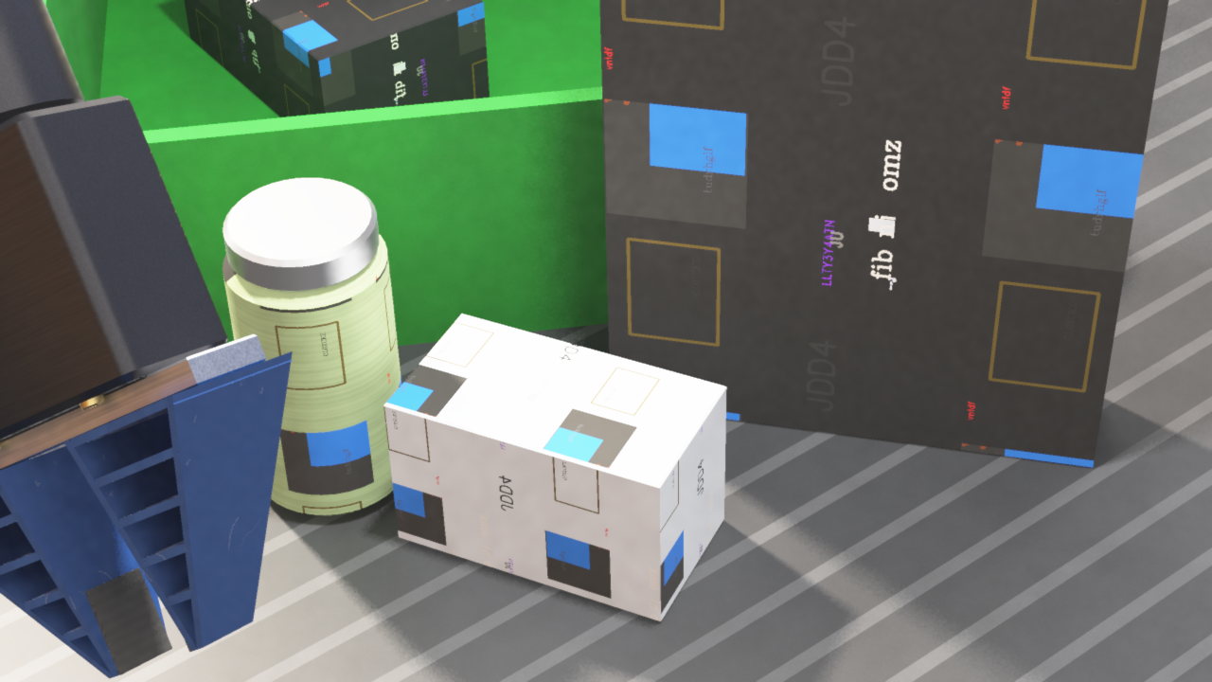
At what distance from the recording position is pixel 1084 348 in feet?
2.742

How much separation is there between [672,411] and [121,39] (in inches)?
20.24

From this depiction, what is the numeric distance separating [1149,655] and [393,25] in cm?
49.5

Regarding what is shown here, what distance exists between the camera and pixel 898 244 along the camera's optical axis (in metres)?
0.826

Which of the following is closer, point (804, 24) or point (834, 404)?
point (804, 24)

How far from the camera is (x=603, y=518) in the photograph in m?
0.788

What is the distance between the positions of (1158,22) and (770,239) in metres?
0.178

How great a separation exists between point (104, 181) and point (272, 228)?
37.5 cm

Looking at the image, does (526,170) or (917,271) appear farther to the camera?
(526,170)

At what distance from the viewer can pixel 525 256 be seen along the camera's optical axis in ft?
3.047

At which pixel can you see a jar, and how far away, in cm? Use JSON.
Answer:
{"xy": [332, 328], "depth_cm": 79.6}

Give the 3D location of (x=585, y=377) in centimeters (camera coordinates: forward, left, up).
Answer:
(81.5, 0.8, -1.4)

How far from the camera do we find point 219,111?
1.106 m

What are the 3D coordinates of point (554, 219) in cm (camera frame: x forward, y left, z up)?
(91.9, 2.3, 5.4)

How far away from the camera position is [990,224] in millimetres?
810

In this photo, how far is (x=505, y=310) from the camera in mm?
945

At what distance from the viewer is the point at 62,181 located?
411 millimetres

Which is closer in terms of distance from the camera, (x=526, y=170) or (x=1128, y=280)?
(x=526, y=170)
